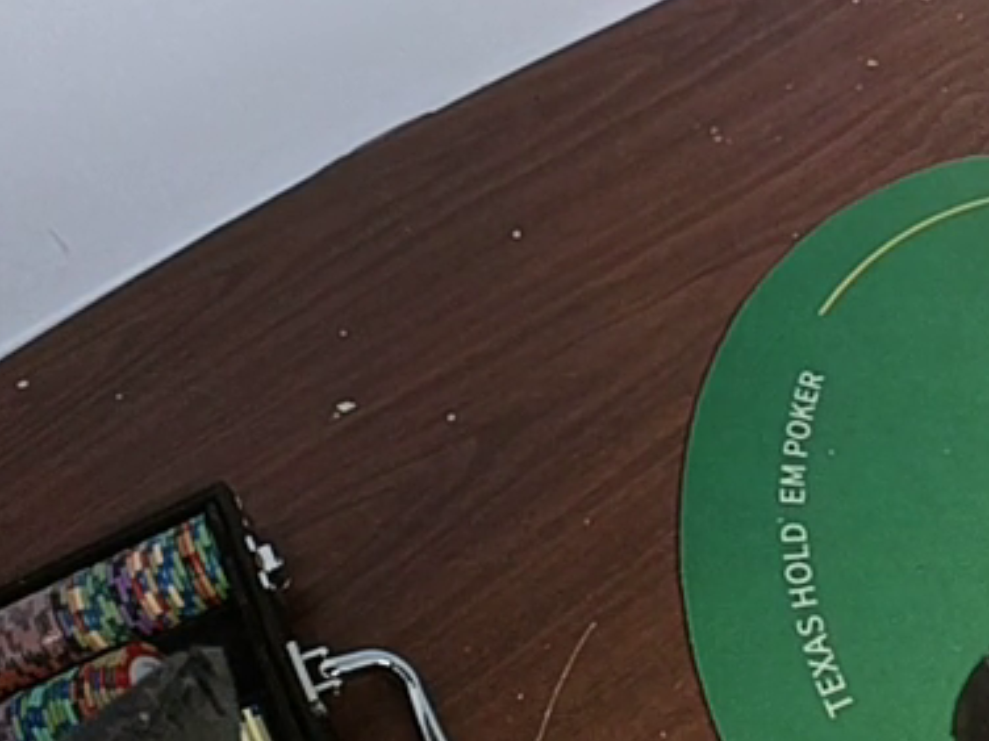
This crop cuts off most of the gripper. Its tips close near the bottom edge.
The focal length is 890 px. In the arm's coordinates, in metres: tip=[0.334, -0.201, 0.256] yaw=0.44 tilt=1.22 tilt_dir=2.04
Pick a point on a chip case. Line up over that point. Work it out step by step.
Chip case: pixel (64, 655)
Where the gripper would land: below the picture
Gap right in the picture ≈ -0.241 m
Gap up in the picture ≈ 0.064 m
Picture right, in the arm's axes = (cos(yaw), sin(yaw)) = (cos(0.44), sin(0.44)) = (0.905, 0.426)
Picture up, in the arm's axes = (-sin(yaw), cos(yaw)) = (-0.426, 0.905)
Move = gap right × picture right + gap up × picture up = -0.241 × (0.905, 0.426) + 0.064 × (-0.426, 0.905) = (-0.245, -0.045) m
Goal = tip + move = (0.334, -0.201) + (-0.245, -0.045) = (0.089, -0.246) m
Length of the move = √((-0.245)² + (-0.045)²) = 0.249 m
Already lined up (within 0.02 m)? 0.249 ≥ 0.02, so no
